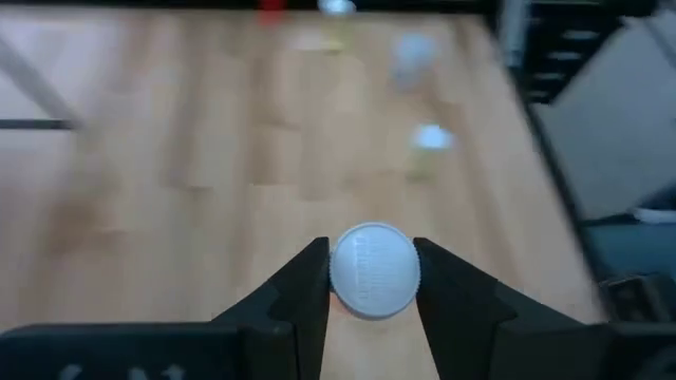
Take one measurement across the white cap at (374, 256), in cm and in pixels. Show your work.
Real size ≈ 2.6 cm
Edge pixels: (374, 222), (374, 319)
Size in pixels = 319 - 222 = 97 px
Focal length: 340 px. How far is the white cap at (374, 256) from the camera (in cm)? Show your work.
Distance = focal length * real size / size in pixels = 340 * 2.6 / 97 = 9.1 cm
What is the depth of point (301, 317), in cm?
6.5
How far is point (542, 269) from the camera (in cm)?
32.1
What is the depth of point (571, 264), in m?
0.325
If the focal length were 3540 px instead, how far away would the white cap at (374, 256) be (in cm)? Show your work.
Distance = focal length * real size / size in pixels = 3540 * 2.6 / 97 = 94.9 cm
